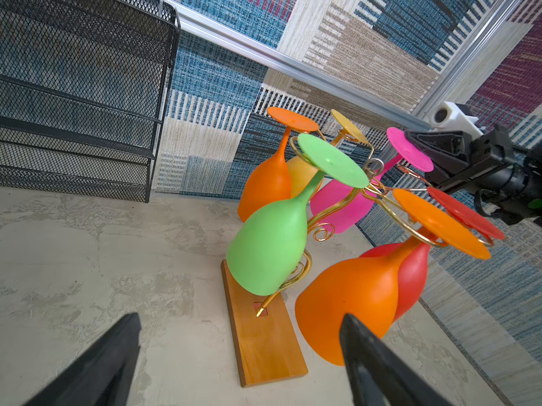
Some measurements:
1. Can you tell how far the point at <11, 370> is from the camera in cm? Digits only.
24.1
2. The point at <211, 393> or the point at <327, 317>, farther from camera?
point at <211, 393>
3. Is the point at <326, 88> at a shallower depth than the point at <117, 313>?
Nope.
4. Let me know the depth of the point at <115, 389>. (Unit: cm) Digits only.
7.1
